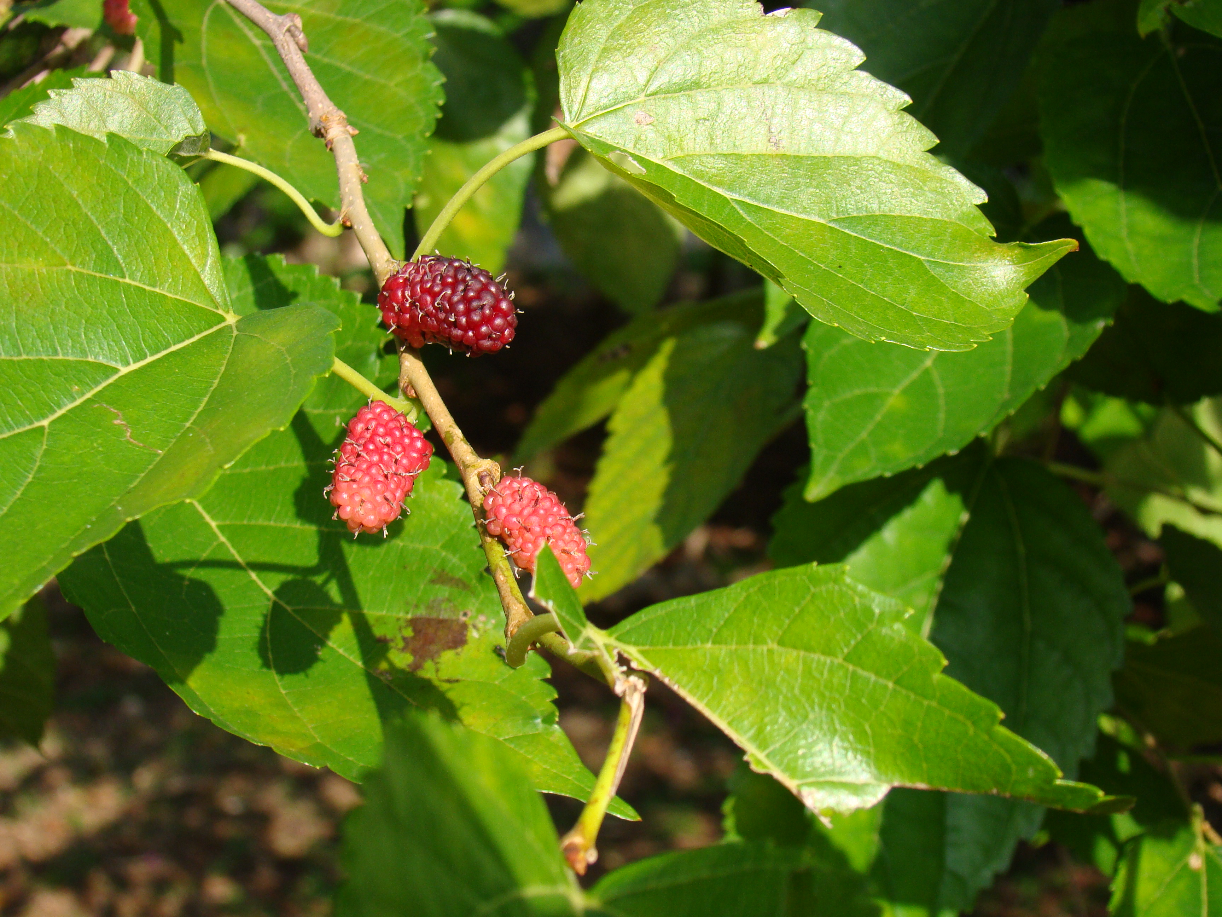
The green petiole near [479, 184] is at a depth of 220 mm.
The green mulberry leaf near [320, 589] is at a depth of 224 mm.
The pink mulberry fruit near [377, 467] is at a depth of 194 mm.
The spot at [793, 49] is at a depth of 222 mm.
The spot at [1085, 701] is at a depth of 295 mm.
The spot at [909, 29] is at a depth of 300 mm.
